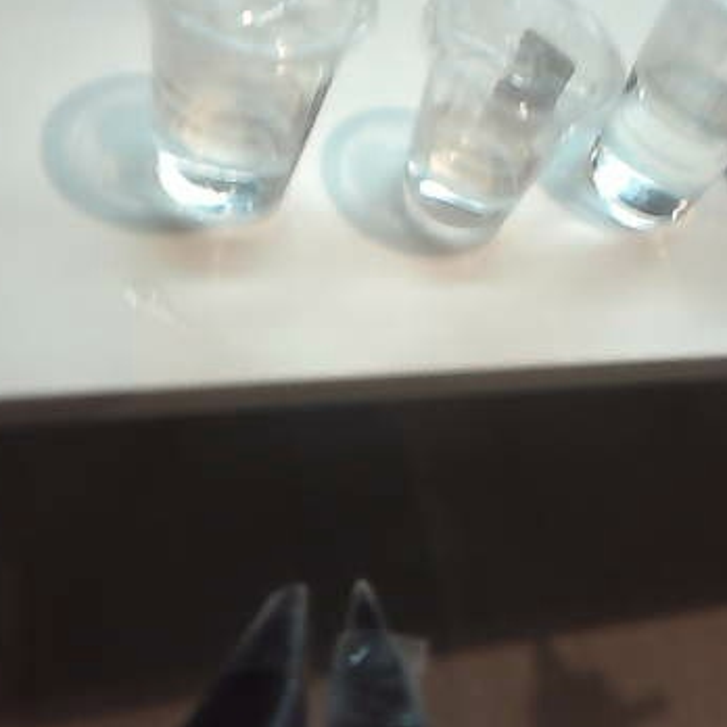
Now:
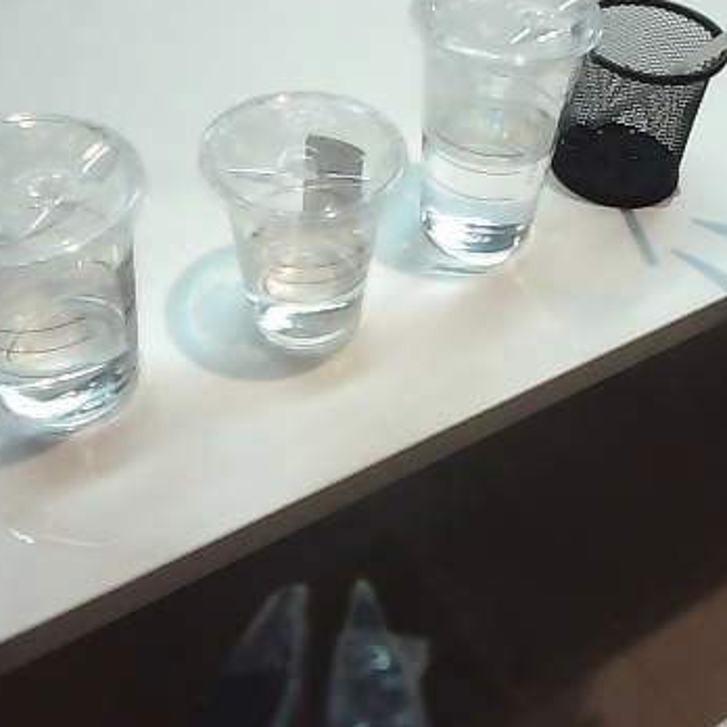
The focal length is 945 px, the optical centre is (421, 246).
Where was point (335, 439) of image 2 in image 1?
[441, 331]
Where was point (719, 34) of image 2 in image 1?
out of view
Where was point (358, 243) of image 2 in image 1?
[529, 155]
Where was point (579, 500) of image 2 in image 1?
[584, 478]
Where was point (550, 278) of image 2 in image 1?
[693, 262]
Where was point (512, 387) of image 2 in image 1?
[623, 351]
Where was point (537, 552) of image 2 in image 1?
[527, 509]
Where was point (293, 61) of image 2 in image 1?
out of view
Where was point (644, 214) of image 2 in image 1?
out of view
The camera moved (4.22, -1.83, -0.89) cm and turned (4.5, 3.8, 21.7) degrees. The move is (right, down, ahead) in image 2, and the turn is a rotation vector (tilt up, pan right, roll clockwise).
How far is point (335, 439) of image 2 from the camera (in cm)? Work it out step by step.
Same point in image 1: (441, 331)
Lens distortion: small
Corrected for the turn = (441, 331) rotated by (-4.5, -3.8, -21.7) degrees = (424, 403)
Disparity in x = 424 - 335 = 89 px
Pixels from centre = 424 - 421 = 3 px
Depth = (focal length × move right - pixels from centre × move ahead) / disparity = (945 × 4.22 - 3 × (-0.89)) / 89 = (3987.9 - (-2.67)) / 89 = 3990.57 / 89 = 44.8 cm
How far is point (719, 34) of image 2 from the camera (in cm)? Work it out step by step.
Same point in image 1: out of view, so can't triangulate
Depth ≈ 56.6 cm
